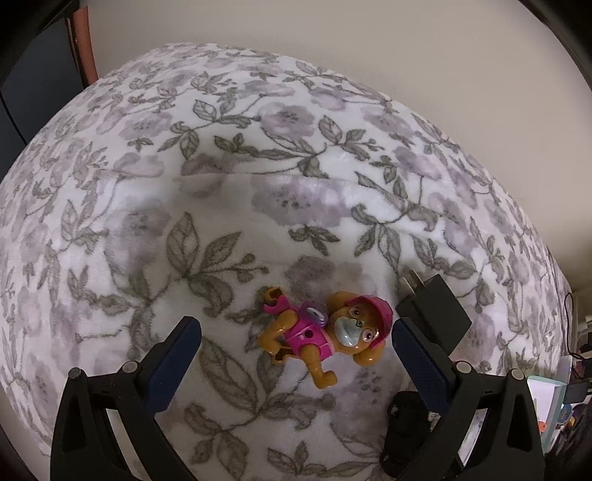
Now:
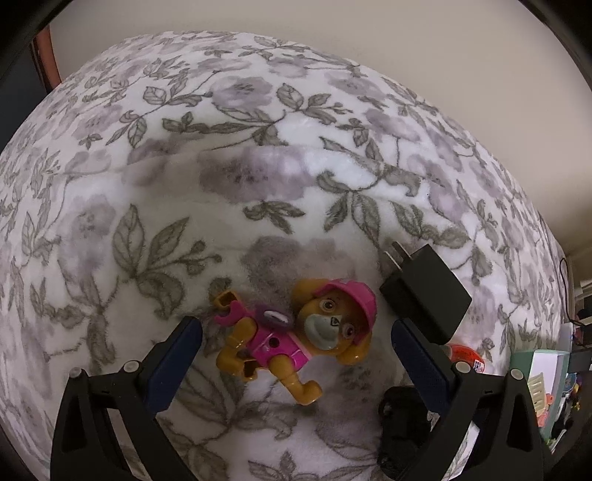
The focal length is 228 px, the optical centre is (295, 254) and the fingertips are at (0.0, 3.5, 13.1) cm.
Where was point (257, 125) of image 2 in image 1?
[302, 155]
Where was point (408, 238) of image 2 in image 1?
[423, 267]
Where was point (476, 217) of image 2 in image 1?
[484, 252]
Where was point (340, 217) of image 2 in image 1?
[368, 245]
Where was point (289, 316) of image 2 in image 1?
[325, 315]
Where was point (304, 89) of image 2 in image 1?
[342, 123]
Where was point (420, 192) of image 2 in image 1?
[437, 228]
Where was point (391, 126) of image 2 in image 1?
[416, 165]
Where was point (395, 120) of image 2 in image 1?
[421, 158]
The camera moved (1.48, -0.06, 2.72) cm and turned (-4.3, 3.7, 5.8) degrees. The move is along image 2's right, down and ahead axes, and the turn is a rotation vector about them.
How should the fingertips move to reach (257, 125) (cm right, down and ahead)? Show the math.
In image 1: (302, 155)
Lens distortion: too large to triangulate
Depth ≈ 16.3 cm
Right of the camera ≈ -3.1 cm
Down from the camera ≈ -10.5 cm
Offset = (right, down, depth) − fingertips = (-3.1, -10.5, 16.3) − (0.0, 3.5, 13.1) = (-3.1, -14.0, 3.2) cm
Between the fingers? no
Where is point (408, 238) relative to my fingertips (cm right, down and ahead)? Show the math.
In image 1: (423, 267)
Lens distortion: too large to triangulate
Depth ≈ 15.1 cm
Right of the camera ≈ 8.3 cm
Down from the camera ≈ -1.2 cm
Offset = (right, down, depth) − fingertips = (8.3, -1.2, 15.1) − (0.0, 3.5, 13.1) = (8.3, -4.7, 2.0) cm
Between the fingers? no
